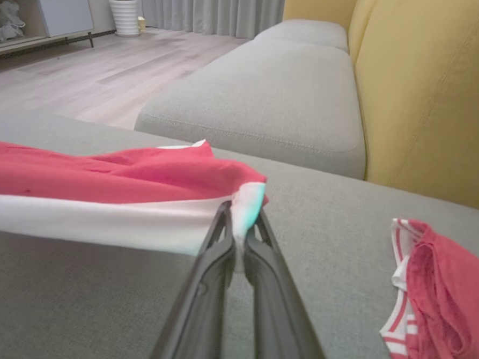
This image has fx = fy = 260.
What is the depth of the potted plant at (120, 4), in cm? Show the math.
Real span ≈ 30.0 cm
Edge pixels: (110, 7), (136, 2)
Span in pixels = sqrt((136 - 110)^2 + (7 - 2)^2) = 26 px
Distance from the camera = focal length * real span / span in pixels = 260 * 30.0 / 26 = 300.0 cm
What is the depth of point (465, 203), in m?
0.45
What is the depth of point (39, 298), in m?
0.22
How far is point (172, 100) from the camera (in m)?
0.66
